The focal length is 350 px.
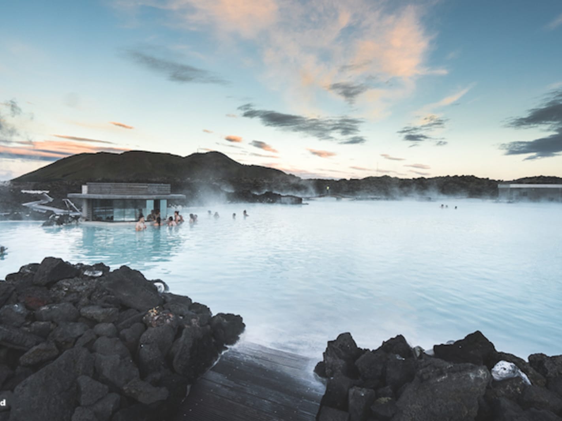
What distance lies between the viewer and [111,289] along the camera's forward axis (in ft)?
20.4

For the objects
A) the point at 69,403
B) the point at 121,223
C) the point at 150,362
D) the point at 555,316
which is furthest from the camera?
the point at 121,223

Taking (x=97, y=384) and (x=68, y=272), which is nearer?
(x=97, y=384)

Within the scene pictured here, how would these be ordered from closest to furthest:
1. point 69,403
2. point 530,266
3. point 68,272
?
point 69,403 → point 68,272 → point 530,266

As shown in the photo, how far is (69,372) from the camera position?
4166 millimetres

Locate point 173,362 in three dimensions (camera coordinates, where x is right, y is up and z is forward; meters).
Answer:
(-1.48, -2.09, 4.76)

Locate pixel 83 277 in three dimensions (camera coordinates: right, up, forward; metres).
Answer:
(-3.85, -1.31, 6.69)

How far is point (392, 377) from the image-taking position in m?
4.54

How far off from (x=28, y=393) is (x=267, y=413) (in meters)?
2.71

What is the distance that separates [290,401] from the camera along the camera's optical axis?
4.34m

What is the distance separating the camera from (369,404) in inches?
159

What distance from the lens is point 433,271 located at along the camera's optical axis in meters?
16.2

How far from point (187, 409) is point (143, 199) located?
25.6 metres

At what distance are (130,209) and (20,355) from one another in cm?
2402

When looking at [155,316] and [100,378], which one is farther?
[155,316]

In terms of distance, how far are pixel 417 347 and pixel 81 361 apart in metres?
4.79

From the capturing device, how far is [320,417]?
394 cm

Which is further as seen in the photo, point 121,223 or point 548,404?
point 121,223

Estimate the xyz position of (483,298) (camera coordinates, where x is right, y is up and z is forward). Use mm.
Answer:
(7186, -3152, 12909)

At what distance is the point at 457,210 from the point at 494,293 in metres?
65.2

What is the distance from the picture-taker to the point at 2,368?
4302 millimetres

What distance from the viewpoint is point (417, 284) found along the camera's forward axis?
46.6ft

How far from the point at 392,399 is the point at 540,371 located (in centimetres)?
235
